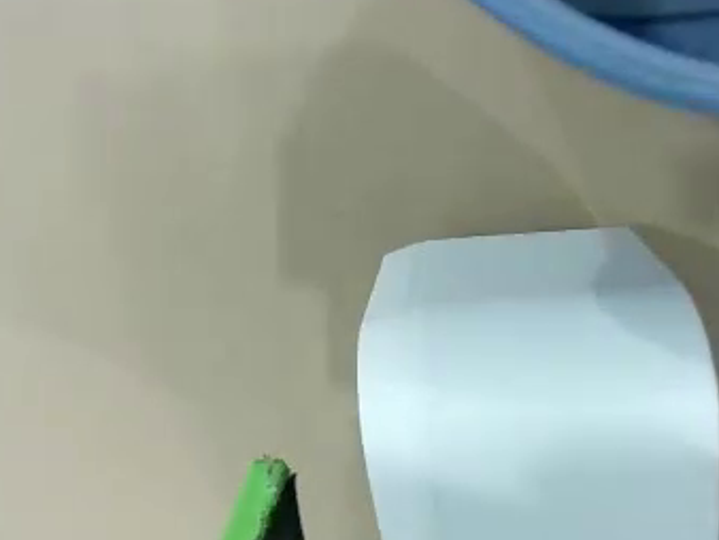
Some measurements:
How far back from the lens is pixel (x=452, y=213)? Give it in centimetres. 15.6
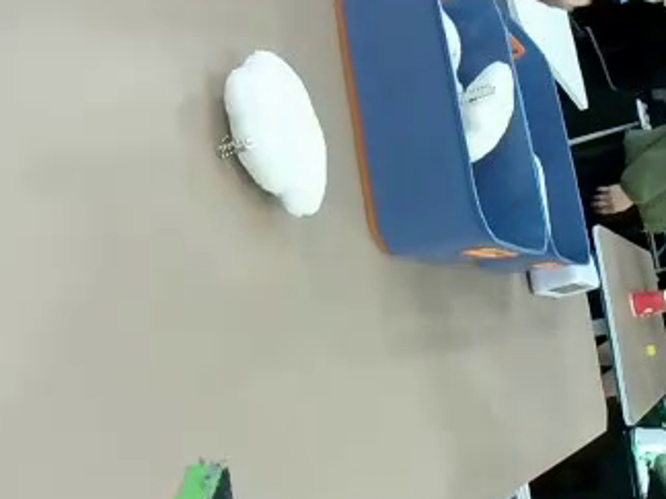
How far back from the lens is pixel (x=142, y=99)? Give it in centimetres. 42.9
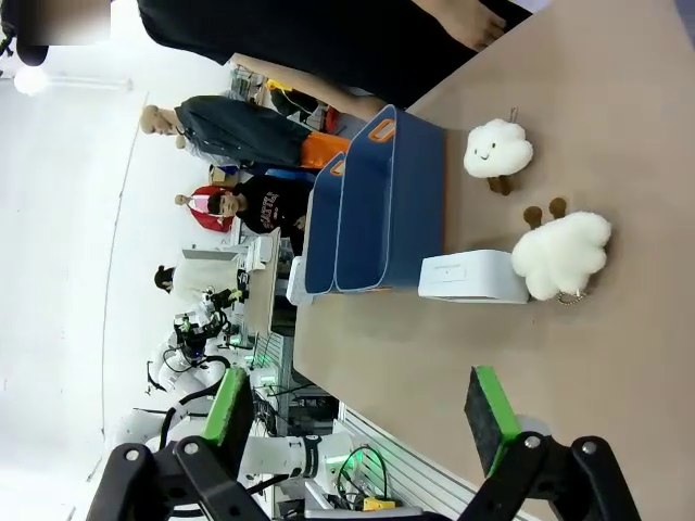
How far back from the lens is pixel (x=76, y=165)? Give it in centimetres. 456.5
